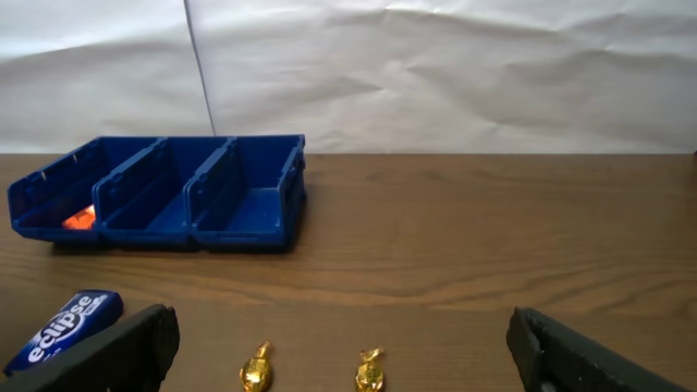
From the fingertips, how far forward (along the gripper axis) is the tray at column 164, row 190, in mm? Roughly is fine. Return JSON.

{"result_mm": 344}

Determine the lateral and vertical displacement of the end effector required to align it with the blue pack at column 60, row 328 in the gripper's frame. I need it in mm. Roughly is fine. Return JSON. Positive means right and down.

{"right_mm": -228, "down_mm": 148}

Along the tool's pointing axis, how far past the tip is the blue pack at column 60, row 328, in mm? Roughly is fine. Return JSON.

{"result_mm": 120}

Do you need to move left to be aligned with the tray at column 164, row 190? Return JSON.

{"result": true}

